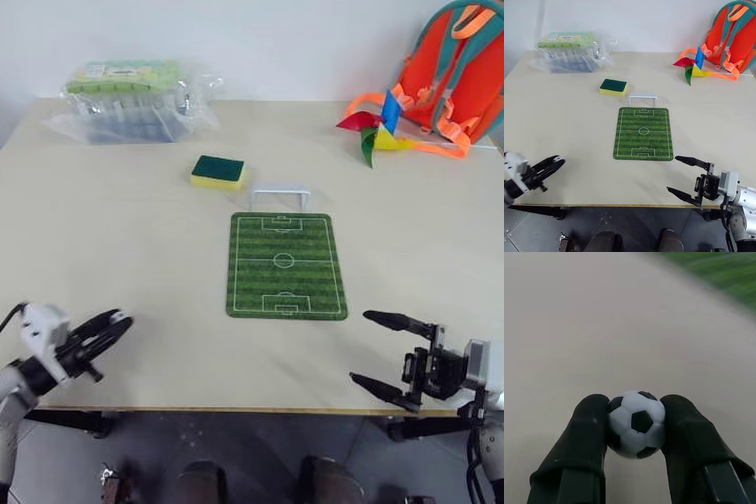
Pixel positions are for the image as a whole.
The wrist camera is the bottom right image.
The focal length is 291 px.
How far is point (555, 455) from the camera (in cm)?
6.6
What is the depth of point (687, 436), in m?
0.072
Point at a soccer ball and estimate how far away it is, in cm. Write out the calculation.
Location: (635, 422)
Edge pixels: (636, 392), (636, 457)
Span in the image = 457 - 392 = 65 px
Physical span ~ 2.0 cm
Distance from the camera = focal length * physical span / span in the image = 291 * 2.0 / 65 = 9.0 cm
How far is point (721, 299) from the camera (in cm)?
22.0
